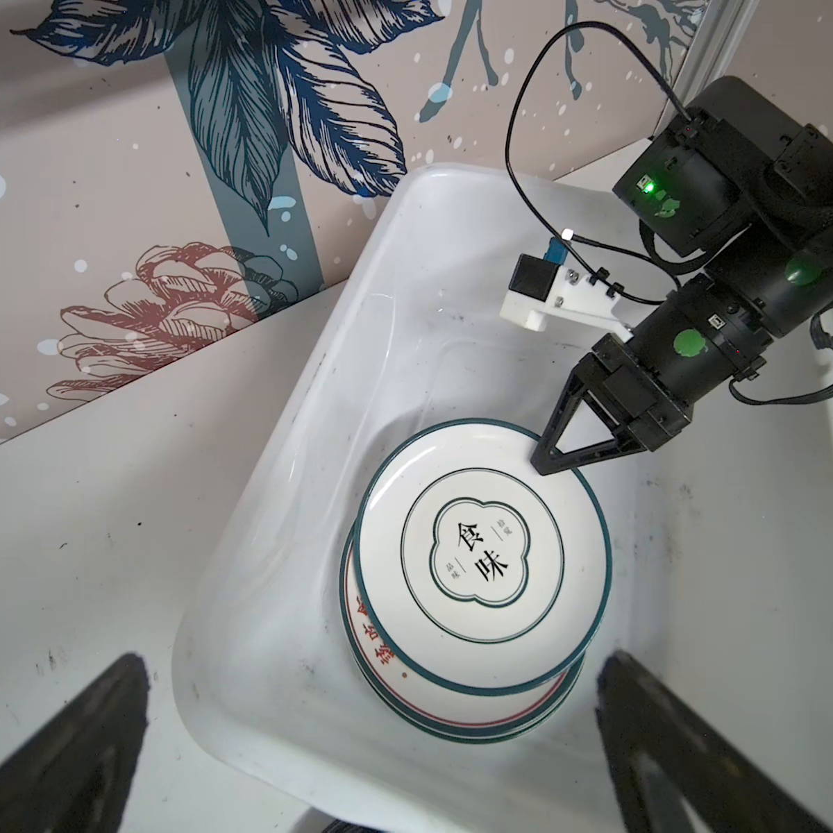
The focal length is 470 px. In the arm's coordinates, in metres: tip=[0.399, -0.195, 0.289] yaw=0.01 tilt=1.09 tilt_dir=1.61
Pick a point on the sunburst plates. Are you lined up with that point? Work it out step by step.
Sunburst plates: at (366, 627)
Spot straight below the gripper: (389, 741)
Offset right in the picture ≈ -0.013 m
Offset up in the picture ≈ 0.062 m
Picture right, in the arm's axes = (cos(yaw), sin(yaw)) = (cos(0.01), sin(0.01)) = (1.000, 0.010)
Picture up, in the arm's axes = (-sin(yaw), cos(yaw)) = (-0.010, 1.000)
Move = offset right × picture right + offset up × picture up = -0.013 × (1.000, 0.010) + 0.062 × (-0.010, 1.000) = (-0.014, 0.062) m
Goal = tip + move = (0.399, -0.195) + (-0.014, 0.062) = (0.385, -0.133) m
Length of the move = √((-0.014)² + 0.062²) = 0.064 m
Lined up (within 0.02 m)? 0.064 ≥ 0.02, so no
